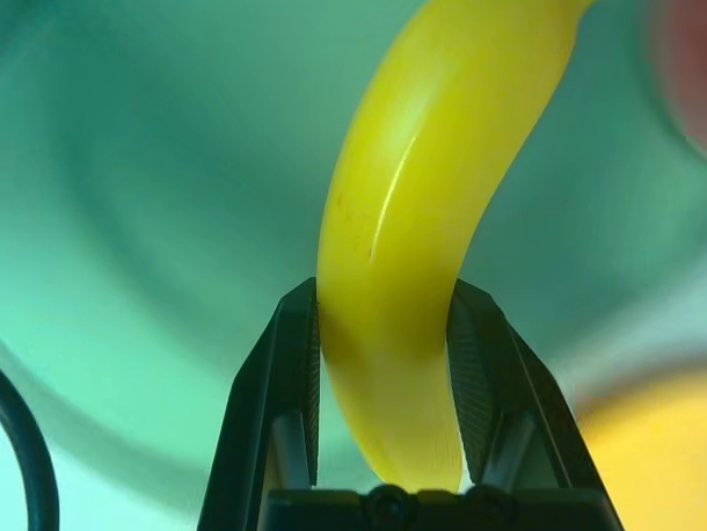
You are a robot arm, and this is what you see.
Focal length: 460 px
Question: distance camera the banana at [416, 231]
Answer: About 9.9 centimetres.

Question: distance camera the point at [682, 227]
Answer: About 18.2 centimetres.

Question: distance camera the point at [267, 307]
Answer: About 16.4 centimetres.

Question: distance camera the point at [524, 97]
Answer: About 9.9 centimetres.

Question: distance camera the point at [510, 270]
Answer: About 17.5 centimetres.

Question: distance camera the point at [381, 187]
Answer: About 9.5 centimetres.

